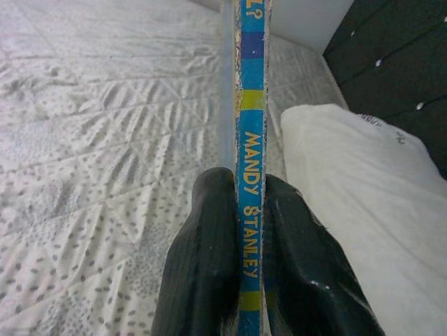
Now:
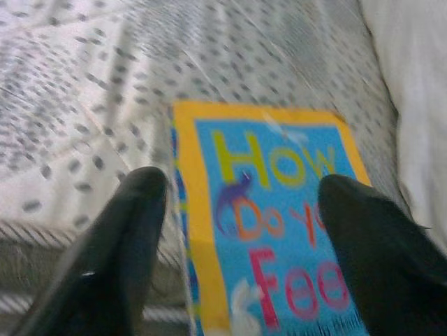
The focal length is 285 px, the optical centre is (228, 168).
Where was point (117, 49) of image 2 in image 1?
[119, 292]
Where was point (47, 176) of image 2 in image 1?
out of view
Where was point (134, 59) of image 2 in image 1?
[129, 298]
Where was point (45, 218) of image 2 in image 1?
out of view
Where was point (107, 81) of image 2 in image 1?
[111, 321]
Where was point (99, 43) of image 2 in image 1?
[108, 289]
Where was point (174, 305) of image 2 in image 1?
out of view
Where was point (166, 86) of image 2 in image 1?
[148, 317]
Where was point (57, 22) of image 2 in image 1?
[84, 278]
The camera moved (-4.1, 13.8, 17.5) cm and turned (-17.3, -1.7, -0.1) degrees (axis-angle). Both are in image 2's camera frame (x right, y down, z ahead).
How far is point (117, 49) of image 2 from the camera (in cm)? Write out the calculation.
In image 1: (119, 292)
Lens distortion: small
Without the rotation = (119, 292) rotated by (17.3, 1.7, 0.1) degrees = (136, 198)
Parallax in y = 198 - 49 = 149 px
Pixels from centre = 198 - 168 = 30 px
Depth = (focal length * move down - pixels from centre * move ahead) / parallax = (285 * 13.8 - 30 * 17.5) / 149 = (3933 - 525) / 149 = 3408 / 149 = 22.9 cm
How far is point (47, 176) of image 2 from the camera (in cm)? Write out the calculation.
In image 1: out of view, so can't triangulate
Depth by eye: about 16.9 cm
